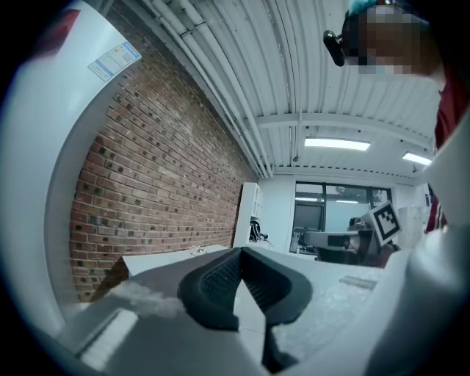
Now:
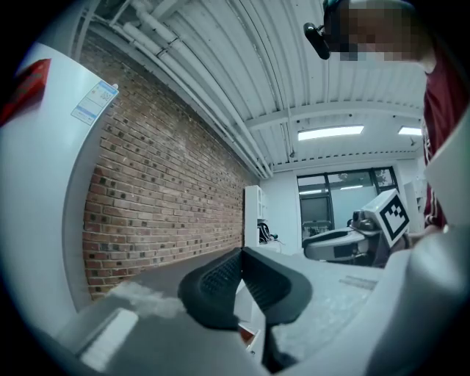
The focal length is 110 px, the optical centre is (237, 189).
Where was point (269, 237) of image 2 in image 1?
[260, 236]
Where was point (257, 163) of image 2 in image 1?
[259, 161]
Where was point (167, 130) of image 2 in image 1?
[177, 111]
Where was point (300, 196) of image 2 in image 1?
[296, 201]
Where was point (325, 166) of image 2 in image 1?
[325, 176]
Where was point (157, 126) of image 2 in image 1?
[167, 106]
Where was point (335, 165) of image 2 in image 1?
[335, 177]
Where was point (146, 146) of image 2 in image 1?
[153, 123]
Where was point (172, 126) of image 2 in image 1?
[182, 108]
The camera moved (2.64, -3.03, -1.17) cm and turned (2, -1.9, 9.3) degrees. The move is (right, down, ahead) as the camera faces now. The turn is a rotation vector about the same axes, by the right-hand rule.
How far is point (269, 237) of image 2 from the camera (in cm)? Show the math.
Same point in image 1: (260, 236)
Lens distortion: small
Corrected for the turn = (260, 236) rotated by (-2, 1.9, -9.3) degrees = (272, 236)
Shift in x = 272 - 269 = 3 px, too small to triangulate
Depth ≈ 216.9 cm
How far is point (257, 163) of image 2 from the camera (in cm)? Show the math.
Same point in image 1: (259, 161)
Lens distortion: small
Corrected for the turn = (259, 161) rotated by (-2, 1.9, -9.3) degrees = (258, 161)
Shift in y = 161 - 163 = -2 px, too small to triangulate
Depth ≈ 242.1 cm
